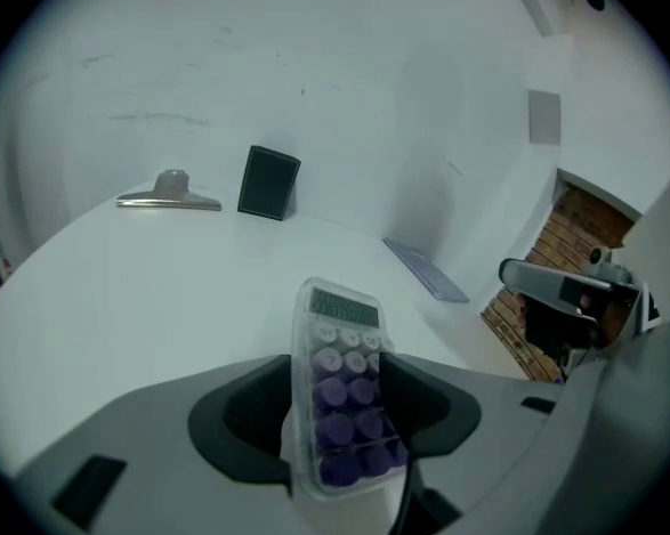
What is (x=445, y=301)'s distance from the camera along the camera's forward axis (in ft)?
1.176

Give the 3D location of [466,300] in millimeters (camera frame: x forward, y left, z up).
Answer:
(411, -370, -92)

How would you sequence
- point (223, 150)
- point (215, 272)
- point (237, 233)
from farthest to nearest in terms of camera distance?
point (223, 150) > point (237, 233) > point (215, 272)

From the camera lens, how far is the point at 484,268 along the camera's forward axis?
614 mm

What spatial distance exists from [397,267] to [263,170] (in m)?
0.353

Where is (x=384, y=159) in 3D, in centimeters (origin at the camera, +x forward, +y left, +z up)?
(39.9, -12.7, 28.4)

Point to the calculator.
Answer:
(341, 381)

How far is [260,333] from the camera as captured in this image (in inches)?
5.50

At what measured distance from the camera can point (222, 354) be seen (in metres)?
0.111

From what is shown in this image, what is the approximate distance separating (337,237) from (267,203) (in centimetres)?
16.9

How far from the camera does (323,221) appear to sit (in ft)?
1.486

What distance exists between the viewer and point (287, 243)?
0.286 metres

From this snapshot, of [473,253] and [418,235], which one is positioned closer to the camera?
[418,235]

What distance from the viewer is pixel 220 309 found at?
14.2 centimetres

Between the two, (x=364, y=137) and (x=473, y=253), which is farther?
(x=473, y=253)

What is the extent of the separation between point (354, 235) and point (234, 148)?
35.8cm

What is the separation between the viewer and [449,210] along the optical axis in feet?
1.789

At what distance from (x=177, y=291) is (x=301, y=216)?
0.332m
